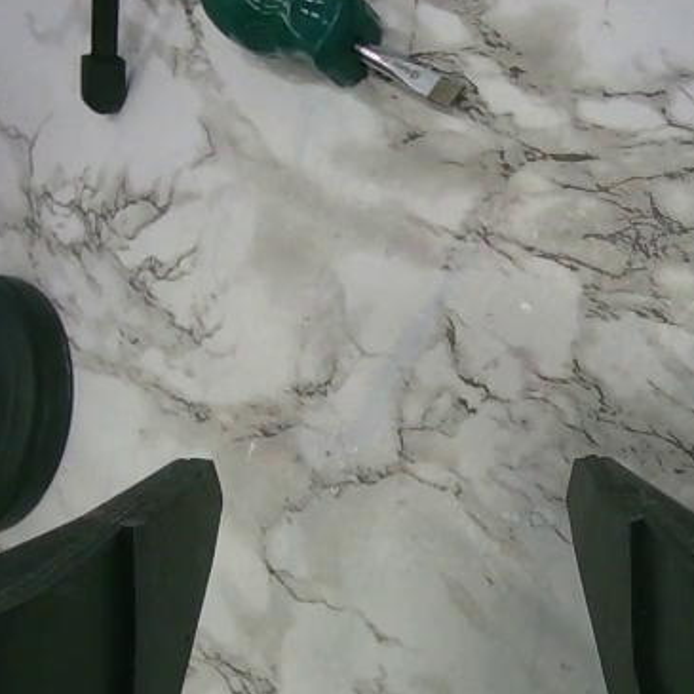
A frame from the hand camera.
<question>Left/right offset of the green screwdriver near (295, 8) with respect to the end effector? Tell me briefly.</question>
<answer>Maybe 31 mm left.</answer>
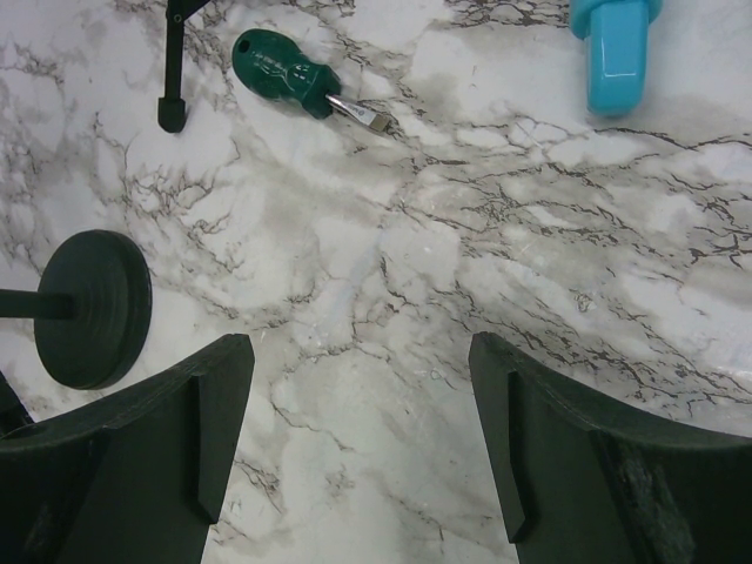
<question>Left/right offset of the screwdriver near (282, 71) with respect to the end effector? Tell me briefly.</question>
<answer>Maybe 42 mm left.</answer>
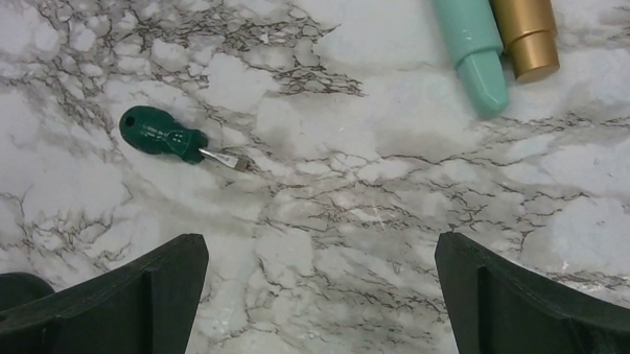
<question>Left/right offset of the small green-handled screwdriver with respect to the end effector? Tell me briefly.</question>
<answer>Maybe 110 mm left.</answer>
